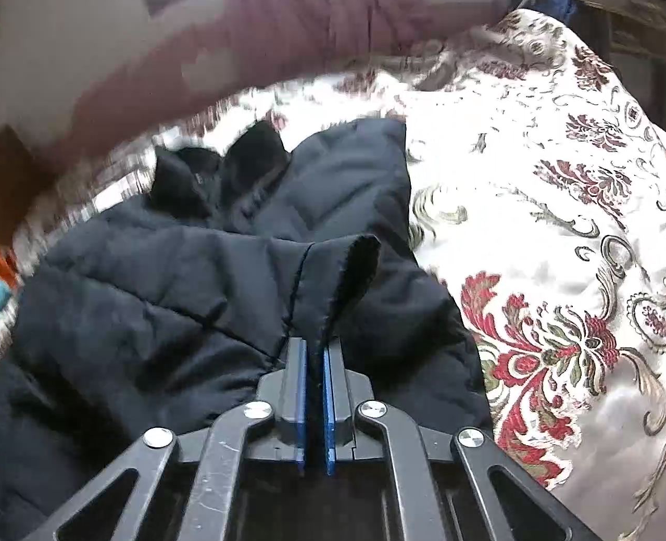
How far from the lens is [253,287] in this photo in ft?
0.538

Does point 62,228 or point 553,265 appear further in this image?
point 62,228

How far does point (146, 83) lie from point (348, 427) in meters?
1.238

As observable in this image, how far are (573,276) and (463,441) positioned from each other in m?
0.188

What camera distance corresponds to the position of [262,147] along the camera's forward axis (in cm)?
35.1

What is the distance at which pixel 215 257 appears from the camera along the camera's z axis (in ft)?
0.609

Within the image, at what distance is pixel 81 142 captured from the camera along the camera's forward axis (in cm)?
93.3

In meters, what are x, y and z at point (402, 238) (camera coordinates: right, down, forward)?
(0.043, -0.019, 0.192)

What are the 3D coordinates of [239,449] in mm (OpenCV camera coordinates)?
(-20, 39, 60)

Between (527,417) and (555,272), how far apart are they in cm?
11.0

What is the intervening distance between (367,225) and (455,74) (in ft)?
2.281

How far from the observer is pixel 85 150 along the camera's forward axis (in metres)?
0.962

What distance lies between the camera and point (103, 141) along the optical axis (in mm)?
959

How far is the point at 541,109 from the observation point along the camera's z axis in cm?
49.9

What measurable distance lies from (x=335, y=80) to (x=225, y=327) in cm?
76.1

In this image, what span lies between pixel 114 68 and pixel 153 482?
1.295 m

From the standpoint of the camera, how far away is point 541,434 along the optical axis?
0.121 metres

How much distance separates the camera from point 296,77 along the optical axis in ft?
2.944

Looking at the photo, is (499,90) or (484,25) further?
(484,25)

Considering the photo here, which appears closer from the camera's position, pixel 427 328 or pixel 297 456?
pixel 297 456

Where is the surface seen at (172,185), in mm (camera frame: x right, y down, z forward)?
(-202, -108, 361)

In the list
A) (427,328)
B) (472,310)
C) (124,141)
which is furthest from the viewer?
(124,141)

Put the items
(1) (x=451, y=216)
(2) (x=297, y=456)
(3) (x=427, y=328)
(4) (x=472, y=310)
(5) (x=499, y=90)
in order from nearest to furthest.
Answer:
(2) (x=297, y=456) < (3) (x=427, y=328) < (4) (x=472, y=310) < (1) (x=451, y=216) < (5) (x=499, y=90)
